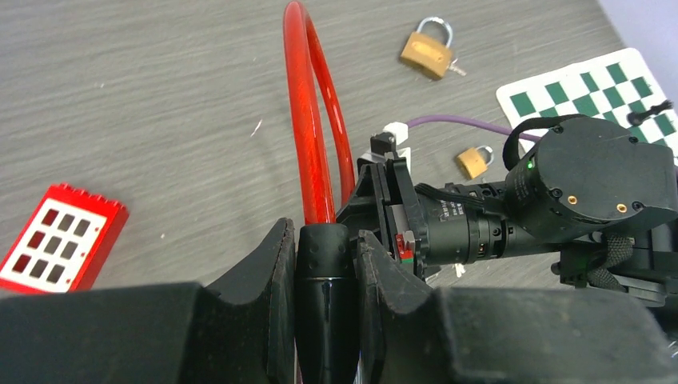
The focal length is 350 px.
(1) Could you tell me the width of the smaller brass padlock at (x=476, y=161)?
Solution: Roughly 3.7 cm.
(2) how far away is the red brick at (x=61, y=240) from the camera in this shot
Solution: Roughly 31.1 cm.
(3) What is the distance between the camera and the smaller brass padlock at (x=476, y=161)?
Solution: Roughly 46.2 cm.
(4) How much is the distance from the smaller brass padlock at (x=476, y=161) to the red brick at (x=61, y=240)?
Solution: Roughly 47.0 cm.
